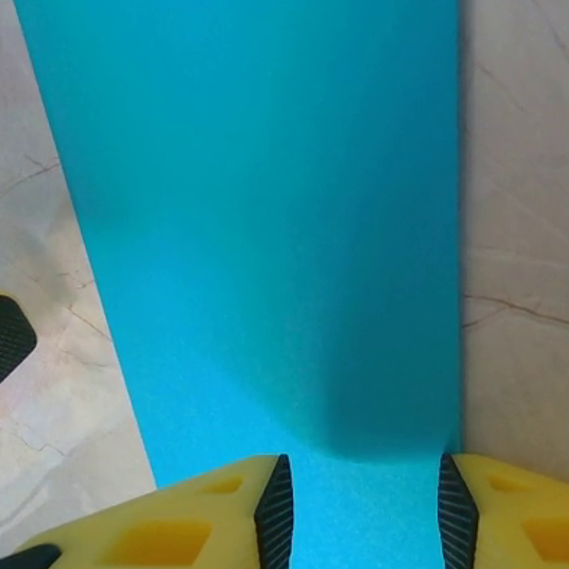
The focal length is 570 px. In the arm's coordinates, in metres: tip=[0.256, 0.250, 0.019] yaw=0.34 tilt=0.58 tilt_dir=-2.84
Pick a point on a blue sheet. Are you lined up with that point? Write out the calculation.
Blue sheet: at (249, 78)
Going straight down, the gripper lands at: (393, 449)
Error right in the picture: about -0.025 m
Error up in the picture: about 0.062 m
Picture right, in the arm's axes = (cos(yaw), sin(yaw)) = (cos(0.34), sin(0.34)) = (0.943, 0.333)
Picture up, in the arm's axes = (-sin(yaw), cos(yaw)) = (-0.333, 0.943)
Move = error right * picture right + error up * picture up = -0.025 * (0.943, 0.333) + 0.062 * (-0.333, 0.943) = (-0.044, 0.050) m
Goal = tip + move = (0.256, 0.250) + (-0.044, 0.050) = (0.212, 0.300) m
Length of the move = sqrt((-0.044)^2 + 0.050^2) = 0.067 m
Lined up (within 0.02 m)? 0.067 >= 0.02, so no
